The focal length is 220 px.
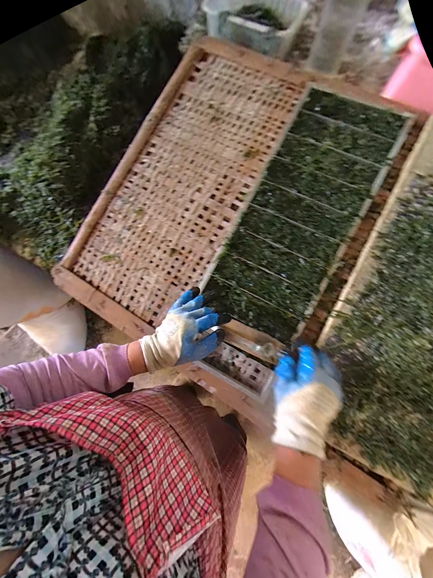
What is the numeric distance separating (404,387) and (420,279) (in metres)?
0.211

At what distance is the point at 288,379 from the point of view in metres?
0.344

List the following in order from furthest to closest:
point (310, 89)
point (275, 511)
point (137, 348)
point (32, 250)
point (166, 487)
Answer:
point (32, 250)
point (310, 89)
point (137, 348)
point (275, 511)
point (166, 487)

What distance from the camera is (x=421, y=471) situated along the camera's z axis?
1.325ft

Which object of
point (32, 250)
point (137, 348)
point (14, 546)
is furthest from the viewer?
point (32, 250)

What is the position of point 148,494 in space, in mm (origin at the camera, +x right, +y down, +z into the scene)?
(-63, 191, 200)

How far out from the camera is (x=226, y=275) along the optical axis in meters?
0.508

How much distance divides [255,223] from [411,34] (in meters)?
0.485

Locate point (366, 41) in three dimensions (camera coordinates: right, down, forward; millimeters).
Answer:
(420, -688, 602)

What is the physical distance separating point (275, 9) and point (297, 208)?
608mm

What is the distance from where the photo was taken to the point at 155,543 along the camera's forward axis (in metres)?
0.190

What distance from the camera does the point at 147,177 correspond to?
583mm

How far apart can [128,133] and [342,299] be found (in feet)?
2.757

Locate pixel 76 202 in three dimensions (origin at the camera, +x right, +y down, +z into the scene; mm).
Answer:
(-455, -282, 700)

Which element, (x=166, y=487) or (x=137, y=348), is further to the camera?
(x=137, y=348)

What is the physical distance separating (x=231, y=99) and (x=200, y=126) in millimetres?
105

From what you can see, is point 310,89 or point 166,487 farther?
point 310,89

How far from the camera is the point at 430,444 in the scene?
41.3 centimetres

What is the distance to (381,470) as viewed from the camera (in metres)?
0.419

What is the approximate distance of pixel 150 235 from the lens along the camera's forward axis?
0.566 meters

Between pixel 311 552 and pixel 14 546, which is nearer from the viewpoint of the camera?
pixel 14 546

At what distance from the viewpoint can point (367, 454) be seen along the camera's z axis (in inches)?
16.71

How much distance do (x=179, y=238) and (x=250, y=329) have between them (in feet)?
0.930
